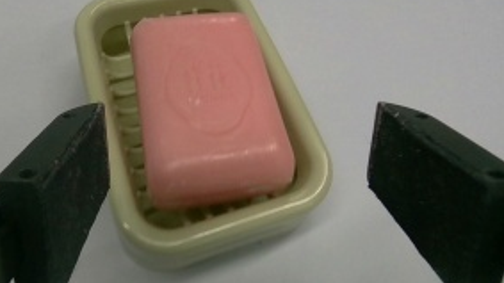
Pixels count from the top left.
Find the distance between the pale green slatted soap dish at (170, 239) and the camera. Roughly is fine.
It's roughly 13 cm from the lens.

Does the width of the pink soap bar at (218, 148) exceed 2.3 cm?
Yes.

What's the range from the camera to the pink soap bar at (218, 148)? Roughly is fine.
It's 14 cm away.

